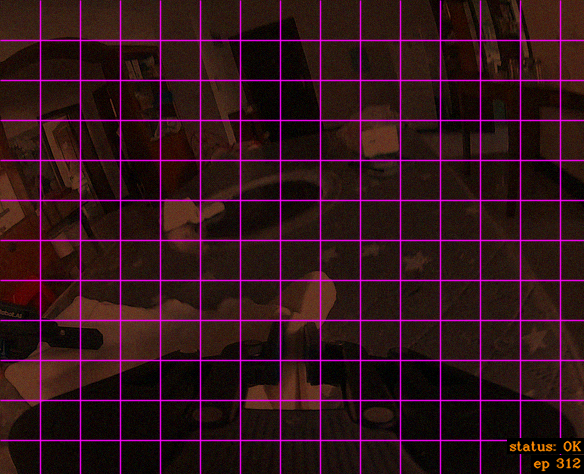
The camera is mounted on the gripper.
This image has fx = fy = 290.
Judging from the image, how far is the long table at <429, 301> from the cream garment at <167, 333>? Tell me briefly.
My estimate is 204 mm.
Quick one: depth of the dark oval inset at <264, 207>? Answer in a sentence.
The camera is 485 mm from the dark oval inset at <264, 207>.
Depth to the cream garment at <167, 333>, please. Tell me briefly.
193 mm or so.
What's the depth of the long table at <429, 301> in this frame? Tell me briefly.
Close to 209 mm.
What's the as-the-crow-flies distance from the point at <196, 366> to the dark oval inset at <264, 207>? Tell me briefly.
Close to 418 mm.
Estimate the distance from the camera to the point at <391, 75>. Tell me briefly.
3393 mm or so.
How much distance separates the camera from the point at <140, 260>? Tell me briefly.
Looks like 433 mm.
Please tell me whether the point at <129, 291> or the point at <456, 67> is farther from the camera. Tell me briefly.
Farther: the point at <456, 67>
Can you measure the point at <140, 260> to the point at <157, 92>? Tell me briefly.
Best guess: 3888 mm.
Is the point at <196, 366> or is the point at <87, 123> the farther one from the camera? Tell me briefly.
The point at <87, 123> is the farther one.
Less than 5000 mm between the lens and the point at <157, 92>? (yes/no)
Yes.
